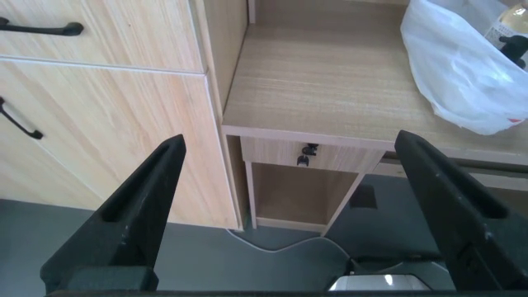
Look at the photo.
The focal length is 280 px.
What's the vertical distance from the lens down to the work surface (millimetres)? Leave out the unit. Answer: 385
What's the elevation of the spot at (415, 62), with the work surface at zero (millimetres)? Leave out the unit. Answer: 34
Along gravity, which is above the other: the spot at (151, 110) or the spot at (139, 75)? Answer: spot at (139, 75)
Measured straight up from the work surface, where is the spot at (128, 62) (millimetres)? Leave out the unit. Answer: 119
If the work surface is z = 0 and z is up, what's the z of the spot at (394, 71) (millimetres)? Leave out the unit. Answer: 0
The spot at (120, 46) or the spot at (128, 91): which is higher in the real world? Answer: spot at (120, 46)
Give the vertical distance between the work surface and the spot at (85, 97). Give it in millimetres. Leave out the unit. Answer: 34
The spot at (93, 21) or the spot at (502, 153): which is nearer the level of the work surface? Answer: spot at (502, 153)
